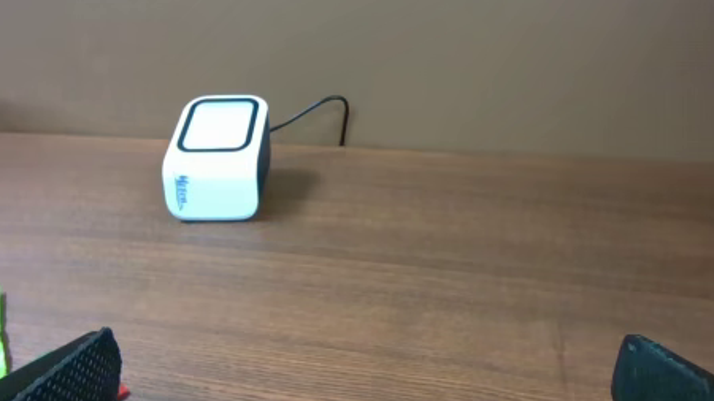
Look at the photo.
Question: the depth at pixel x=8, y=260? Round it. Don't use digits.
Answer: Forty-five centimetres.

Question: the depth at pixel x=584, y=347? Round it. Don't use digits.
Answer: Thirty-four centimetres.

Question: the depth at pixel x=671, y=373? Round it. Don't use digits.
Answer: Eight centimetres.

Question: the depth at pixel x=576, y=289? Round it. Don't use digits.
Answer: Thirty-nine centimetres.

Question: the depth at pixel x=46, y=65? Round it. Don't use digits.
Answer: Sixty-seven centimetres.

